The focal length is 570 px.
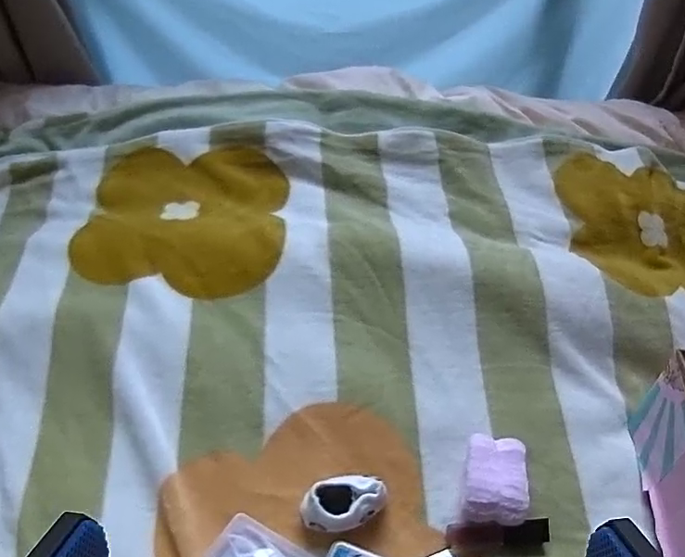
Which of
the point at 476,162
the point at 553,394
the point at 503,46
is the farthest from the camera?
the point at 503,46

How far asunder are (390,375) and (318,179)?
8.61 inches

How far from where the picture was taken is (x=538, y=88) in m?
0.971

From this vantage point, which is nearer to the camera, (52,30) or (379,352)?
(379,352)

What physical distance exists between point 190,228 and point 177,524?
0.876 feet

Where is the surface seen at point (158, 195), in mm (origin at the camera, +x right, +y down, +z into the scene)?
(-182, -87, 543)

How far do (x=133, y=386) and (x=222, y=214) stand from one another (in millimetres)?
183

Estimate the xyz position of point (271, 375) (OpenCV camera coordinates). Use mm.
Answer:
(-56, 76, 439)

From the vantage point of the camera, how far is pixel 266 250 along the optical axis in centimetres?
50.3

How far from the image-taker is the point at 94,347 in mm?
436

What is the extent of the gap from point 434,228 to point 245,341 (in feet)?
0.665

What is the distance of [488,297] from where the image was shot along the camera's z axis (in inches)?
18.87

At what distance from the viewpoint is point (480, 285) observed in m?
0.486

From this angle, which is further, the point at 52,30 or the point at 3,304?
the point at 52,30

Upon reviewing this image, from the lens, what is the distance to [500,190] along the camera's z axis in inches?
22.47

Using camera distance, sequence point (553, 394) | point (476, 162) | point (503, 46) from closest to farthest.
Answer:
point (553, 394), point (476, 162), point (503, 46)

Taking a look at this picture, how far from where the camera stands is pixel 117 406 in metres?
0.413

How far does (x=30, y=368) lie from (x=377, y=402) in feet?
0.951

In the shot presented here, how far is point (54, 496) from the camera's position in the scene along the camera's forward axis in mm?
361

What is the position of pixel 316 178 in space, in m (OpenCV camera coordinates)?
(-0.025, -0.100, 0.558)

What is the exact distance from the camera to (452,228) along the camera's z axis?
0.530 metres

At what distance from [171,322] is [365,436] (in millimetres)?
186

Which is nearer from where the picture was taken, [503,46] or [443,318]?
[443,318]
